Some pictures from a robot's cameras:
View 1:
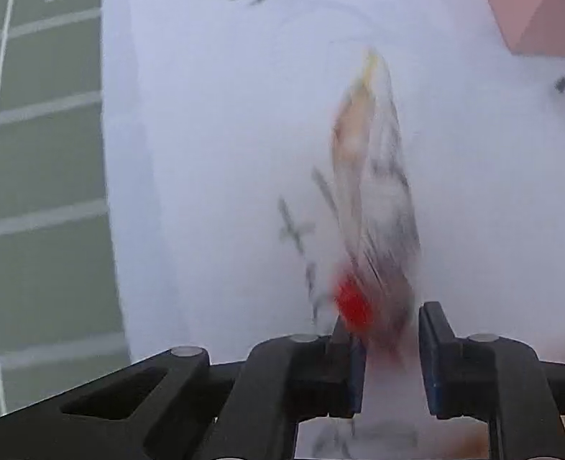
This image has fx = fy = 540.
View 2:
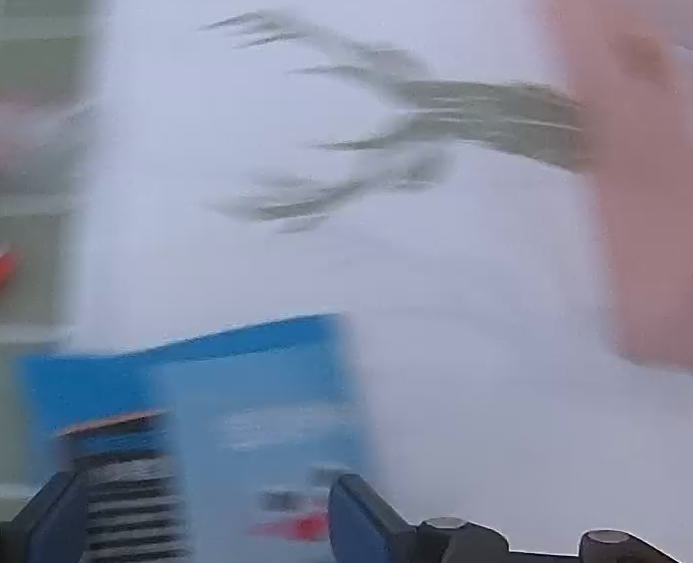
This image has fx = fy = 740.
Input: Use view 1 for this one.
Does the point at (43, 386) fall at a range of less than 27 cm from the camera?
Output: Yes.
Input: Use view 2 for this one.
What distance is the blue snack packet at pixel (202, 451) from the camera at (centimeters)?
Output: 18 cm.
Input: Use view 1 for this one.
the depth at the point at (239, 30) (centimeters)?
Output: 21 cm.
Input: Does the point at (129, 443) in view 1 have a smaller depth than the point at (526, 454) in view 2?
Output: Yes.
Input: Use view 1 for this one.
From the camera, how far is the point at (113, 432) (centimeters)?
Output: 7 cm.
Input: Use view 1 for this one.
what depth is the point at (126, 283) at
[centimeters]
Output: 17 cm.
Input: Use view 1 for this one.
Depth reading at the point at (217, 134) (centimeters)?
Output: 19 cm.
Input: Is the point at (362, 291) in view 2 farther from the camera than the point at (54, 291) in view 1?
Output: Yes.
